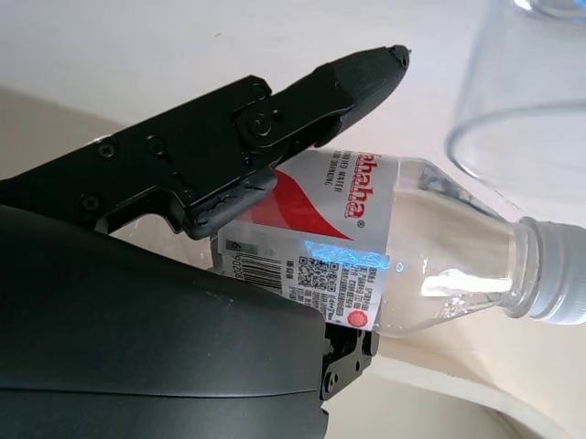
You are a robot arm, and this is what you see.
How far away does the bottle seen at x=366, y=247 sit from the point where this was shot in m? Digits only. -> 0.093
How far from the bottle seen at x=366, y=247 is the surface at x=96, y=347 in m? Digits only. -> 0.063
What's the distance to the surface at x=210, y=185 from the camera position in m? Digits only. -> 0.077
From this vantage point, how far off is the surface at x=161, y=176 in m? Digits only. -> 0.074
the depth at the surface at x=254, y=143 in m? Digits only. -> 0.081
Depth-wise, the surface at x=52, y=289 or the surface at x=113, y=164: which comes first? -> surface at x=52, y=289
Find the real distance, not the image one, between the surface at x=161, y=176 and the surface at x=210, y=185. (in m) Digits only. -> 0.010
